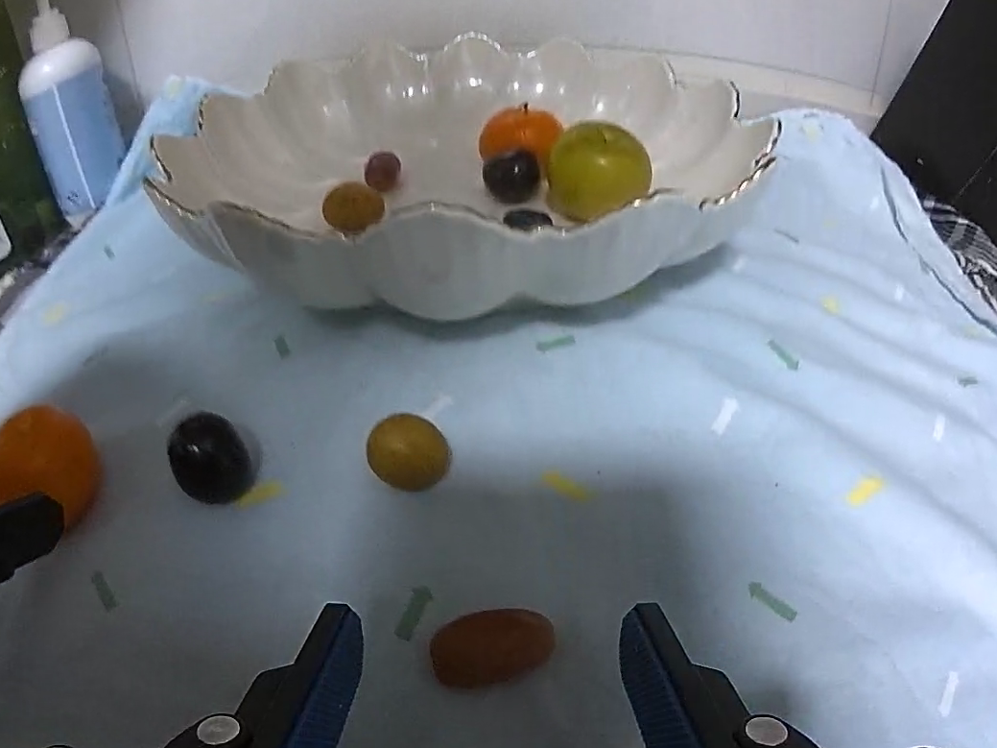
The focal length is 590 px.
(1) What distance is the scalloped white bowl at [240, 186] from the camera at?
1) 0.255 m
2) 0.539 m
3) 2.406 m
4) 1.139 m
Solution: 1)
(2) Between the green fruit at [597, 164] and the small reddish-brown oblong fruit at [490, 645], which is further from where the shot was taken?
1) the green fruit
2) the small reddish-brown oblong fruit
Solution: 1)
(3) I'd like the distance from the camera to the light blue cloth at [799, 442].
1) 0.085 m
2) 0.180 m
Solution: 2)
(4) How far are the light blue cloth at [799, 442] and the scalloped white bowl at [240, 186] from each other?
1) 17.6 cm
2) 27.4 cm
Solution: 2)
